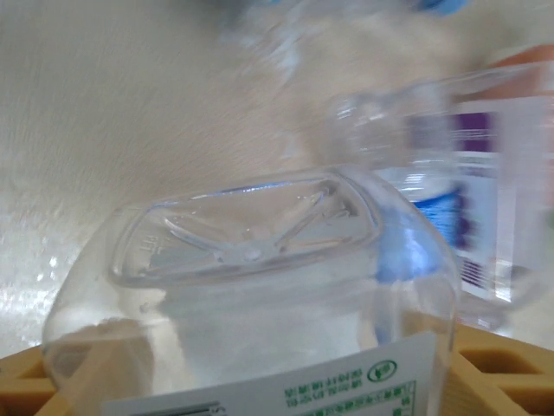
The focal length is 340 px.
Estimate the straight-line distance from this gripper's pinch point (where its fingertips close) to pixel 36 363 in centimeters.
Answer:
5.5

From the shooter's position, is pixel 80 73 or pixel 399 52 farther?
pixel 399 52

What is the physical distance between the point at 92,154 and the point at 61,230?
0.04 meters

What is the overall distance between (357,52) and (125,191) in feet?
0.45

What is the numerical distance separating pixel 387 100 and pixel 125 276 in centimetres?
16.5

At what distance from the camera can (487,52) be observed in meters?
0.21

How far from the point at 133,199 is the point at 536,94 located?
7.64 inches

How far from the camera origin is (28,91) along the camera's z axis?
12.9 cm

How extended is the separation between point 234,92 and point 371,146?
85mm

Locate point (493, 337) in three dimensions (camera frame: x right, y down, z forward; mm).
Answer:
(48, 29, 73)

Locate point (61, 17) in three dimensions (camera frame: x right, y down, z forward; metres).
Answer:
(-0.081, -0.072, 0.128)

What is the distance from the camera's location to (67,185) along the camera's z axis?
0.14m

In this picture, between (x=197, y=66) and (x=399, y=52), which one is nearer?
(x=197, y=66)

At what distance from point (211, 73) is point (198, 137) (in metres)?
0.03

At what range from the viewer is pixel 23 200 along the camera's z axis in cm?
13.5

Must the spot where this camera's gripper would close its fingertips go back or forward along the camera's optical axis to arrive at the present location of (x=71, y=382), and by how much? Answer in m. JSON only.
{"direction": "back", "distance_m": 0.033}

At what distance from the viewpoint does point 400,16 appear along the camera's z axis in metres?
0.18

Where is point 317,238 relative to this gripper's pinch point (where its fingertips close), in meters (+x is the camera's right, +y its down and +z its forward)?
(0.021, -0.018, 0.073)

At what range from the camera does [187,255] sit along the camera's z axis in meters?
0.15

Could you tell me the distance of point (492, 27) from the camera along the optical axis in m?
0.21

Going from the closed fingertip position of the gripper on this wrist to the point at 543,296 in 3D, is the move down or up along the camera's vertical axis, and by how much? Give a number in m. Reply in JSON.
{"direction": "down", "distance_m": 0.046}

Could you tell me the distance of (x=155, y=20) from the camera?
140 millimetres

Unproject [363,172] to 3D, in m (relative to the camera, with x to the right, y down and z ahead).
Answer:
(0.049, -0.018, 0.184)

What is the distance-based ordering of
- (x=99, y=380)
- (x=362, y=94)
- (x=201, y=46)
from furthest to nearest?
1. (x=362, y=94)
2. (x=201, y=46)
3. (x=99, y=380)

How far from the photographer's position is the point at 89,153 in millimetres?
141

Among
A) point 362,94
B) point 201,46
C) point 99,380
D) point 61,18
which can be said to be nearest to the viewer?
point 99,380

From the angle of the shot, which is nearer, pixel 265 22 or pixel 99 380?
pixel 99 380
